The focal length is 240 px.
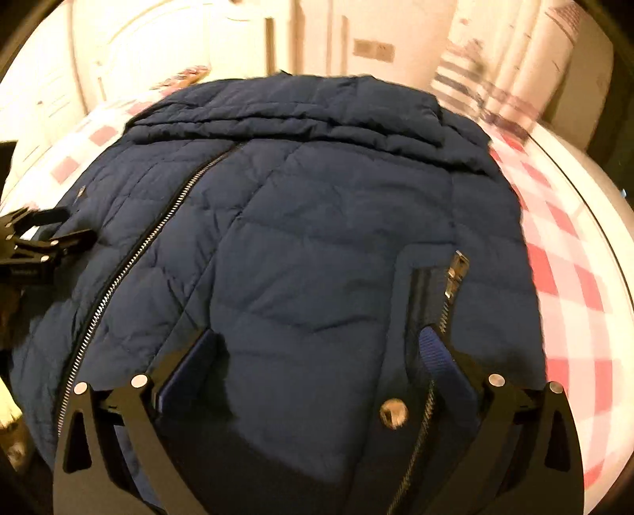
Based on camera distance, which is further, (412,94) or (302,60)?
(302,60)

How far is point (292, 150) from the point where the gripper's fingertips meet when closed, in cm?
13.8

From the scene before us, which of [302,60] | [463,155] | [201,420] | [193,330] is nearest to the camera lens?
[201,420]

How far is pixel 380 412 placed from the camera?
0.085 meters

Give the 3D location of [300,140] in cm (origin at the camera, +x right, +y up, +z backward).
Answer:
(-1.6, 10.5, -19.3)

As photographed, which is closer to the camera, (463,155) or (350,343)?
(350,343)

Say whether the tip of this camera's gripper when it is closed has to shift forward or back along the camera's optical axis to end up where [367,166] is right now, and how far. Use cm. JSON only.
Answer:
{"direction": "forward", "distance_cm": 3.7}

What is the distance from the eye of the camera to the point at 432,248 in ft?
0.411

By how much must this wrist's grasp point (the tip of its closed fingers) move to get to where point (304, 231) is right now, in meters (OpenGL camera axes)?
(-0.009, 0.053, -0.001)

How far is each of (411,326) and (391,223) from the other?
0.060m

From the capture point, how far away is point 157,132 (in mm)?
215

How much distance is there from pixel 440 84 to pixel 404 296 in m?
0.826

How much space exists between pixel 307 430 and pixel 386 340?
50 mm

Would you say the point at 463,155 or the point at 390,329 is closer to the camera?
the point at 390,329

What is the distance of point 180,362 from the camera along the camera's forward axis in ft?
0.242

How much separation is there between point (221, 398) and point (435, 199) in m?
0.167

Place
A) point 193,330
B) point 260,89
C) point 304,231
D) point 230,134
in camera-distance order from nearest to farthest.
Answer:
point 193,330 → point 304,231 → point 230,134 → point 260,89

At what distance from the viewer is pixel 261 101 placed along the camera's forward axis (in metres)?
0.208

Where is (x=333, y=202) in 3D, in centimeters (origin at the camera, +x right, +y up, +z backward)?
(0.8, 3.6, -14.3)

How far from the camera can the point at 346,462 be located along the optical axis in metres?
0.070

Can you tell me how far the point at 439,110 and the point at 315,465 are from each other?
0.318 meters

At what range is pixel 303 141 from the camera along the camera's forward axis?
193mm

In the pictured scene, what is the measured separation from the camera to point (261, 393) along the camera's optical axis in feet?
0.278

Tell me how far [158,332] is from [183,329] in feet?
0.048

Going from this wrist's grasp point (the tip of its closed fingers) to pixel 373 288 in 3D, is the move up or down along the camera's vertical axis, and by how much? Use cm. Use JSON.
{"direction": "up", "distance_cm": 2.4}

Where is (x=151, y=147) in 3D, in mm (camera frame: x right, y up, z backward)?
(-192, 132, -209)

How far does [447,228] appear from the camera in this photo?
0.440ft
